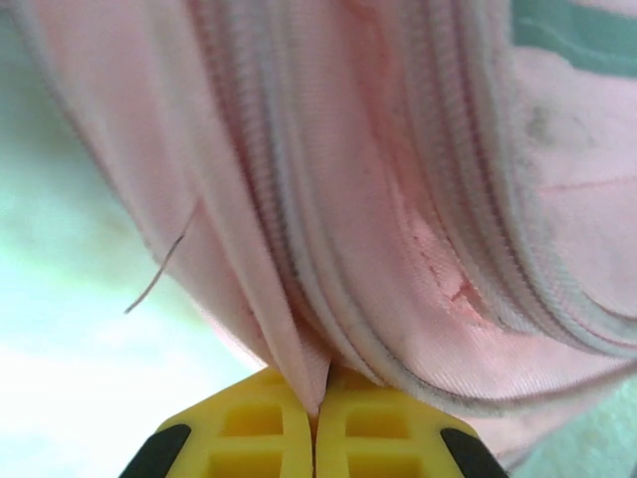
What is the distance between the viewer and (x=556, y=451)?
35.4 centimetres

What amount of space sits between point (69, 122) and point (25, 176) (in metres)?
0.022

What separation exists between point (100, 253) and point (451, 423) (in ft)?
0.421

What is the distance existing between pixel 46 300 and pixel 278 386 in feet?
0.341

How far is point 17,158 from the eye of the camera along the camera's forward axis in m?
0.124

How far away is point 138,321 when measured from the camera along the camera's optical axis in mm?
152

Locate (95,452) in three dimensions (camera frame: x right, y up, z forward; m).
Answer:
(-0.085, -0.083, 0.152)

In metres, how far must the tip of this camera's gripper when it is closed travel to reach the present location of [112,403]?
0.102

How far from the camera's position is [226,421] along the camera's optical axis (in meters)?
0.067

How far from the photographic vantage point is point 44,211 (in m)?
0.130

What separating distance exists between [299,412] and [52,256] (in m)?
0.112

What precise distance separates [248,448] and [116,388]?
0.387ft

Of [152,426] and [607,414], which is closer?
[152,426]

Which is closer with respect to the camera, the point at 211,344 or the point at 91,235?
the point at 91,235

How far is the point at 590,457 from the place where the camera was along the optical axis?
0.395 meters

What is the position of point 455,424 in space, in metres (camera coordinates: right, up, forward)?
(0.024, -0.030, 0.064)

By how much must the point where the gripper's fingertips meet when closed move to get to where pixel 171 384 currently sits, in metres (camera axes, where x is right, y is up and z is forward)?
(-0.059, -0.025, 0.069)

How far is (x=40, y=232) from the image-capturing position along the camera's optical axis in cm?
13.1

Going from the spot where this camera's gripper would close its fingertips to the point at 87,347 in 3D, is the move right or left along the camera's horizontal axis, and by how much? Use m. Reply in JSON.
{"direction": "left", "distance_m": 0.084}

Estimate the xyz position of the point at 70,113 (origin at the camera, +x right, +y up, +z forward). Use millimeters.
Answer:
(-77, 41, 123)

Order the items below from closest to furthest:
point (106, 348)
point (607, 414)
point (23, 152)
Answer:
1. point (23, 152)
2. point (106, 348)
3. point (607, 414)

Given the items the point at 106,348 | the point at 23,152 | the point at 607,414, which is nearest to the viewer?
the point at 23,152

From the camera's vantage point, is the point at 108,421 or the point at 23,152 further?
the point at 108,421

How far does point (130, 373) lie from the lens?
0.154 m

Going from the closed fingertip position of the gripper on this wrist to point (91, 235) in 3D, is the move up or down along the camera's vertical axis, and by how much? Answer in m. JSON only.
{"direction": "up", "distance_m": 0.037}

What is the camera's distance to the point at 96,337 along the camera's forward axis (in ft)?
0.476

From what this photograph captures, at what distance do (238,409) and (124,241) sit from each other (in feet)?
0.320
